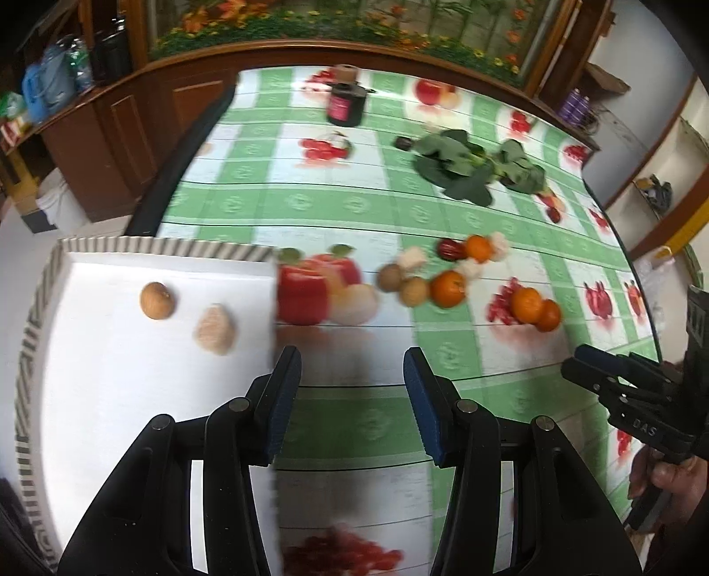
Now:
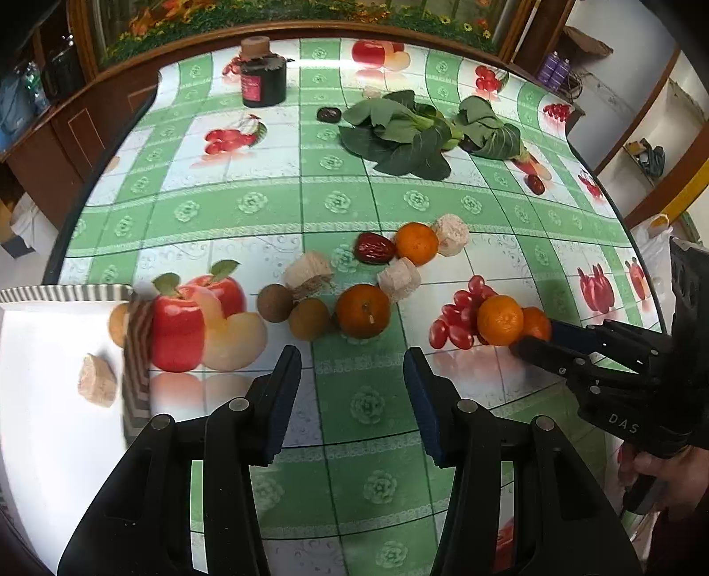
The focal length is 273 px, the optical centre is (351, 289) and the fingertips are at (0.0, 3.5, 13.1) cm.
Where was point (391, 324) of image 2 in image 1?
[462, 302]
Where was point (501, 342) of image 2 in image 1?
[532, 320]
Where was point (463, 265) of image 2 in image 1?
[505, 269]
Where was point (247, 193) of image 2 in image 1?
[351, 197]
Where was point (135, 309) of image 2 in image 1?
[274, 272]
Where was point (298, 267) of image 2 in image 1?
[409, 255]
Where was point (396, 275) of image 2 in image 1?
[467, 269]
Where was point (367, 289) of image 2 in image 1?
[455, 274]
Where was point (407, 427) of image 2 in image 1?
[476, 374]
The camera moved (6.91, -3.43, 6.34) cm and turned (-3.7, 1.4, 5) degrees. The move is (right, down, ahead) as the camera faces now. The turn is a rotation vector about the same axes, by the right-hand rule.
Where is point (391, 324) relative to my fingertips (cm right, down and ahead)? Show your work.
Match in image 1: (462, 302)
Lens distortion: too large to triangulate
Depth by eye ≈ 17.3 cm
Right of the camera = (x − centre x) × depth / focal length = (391 − 351) × 17.3 / 273 = 2.5 cm
Down from the camera = (y − centre y) × depth / focal length = (324 − 289) × 17.3 / 273 = 2.2 cm
From the fingertips = (right, down, depth) − fingertips = (2.5, 2.2, 17.3) − (0.0, 3.5, 13.1) = (2.5, -1.3, 4.2) cm
Between the fingers? no
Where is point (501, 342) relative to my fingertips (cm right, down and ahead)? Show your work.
Match in image 1: (532, 320)
Lens distortion: large, but it mostly cancels out here
Without the rotation = (532, 320) rotated by (3.7, -1.4, -5) degrees = (523, 287)
Shift in y = 287 − 342 = -55 px
Pixels from centre = 287 − 289 = -2 px
Depth = (focal length × move down − pixels from centre × move ahead) / shift = (273 × (-3.43) − (-2) × 6.34) / (-55) = (-936.39 − (-12.68)) / (-55) = -923.71 / (-55) = 16.8 cm
Right of the camera ≈ 10.5 cm
Down from the camera ≈ 3.7 cm
From the fingertips = (right, down, depth) − fingertips = (10.5, 3.7, 16.8) − (0.0, 3.5, 13.1) = (10.5, 0.2, 3.7) cm
Between the fingers? no
